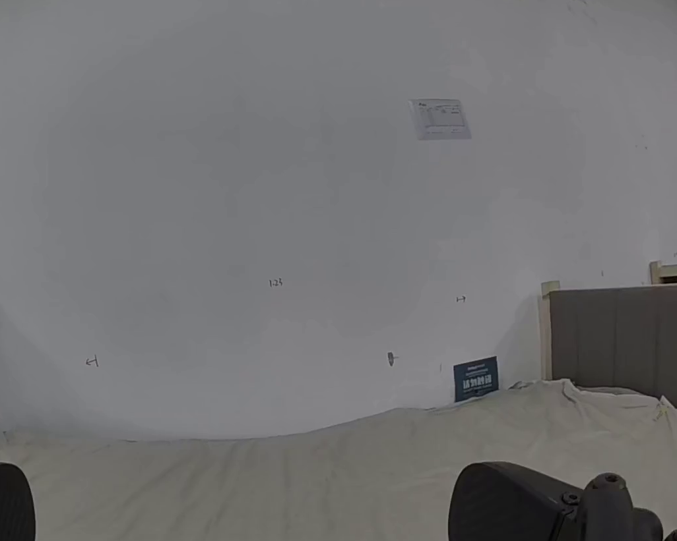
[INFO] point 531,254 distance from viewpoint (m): 1.311
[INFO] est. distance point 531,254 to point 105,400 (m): 1.586
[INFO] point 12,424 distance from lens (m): 0.923
